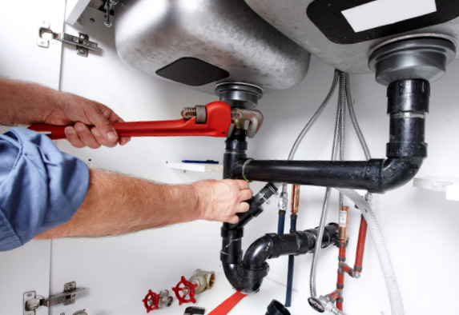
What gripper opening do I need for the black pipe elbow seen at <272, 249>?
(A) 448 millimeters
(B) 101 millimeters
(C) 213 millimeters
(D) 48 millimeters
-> D
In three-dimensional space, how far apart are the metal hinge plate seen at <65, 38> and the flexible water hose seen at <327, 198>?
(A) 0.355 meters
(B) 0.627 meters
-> B
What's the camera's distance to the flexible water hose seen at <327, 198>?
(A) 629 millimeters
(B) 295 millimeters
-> A
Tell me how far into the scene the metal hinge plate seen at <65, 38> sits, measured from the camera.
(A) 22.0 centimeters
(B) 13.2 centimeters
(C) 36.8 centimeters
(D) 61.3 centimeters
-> D
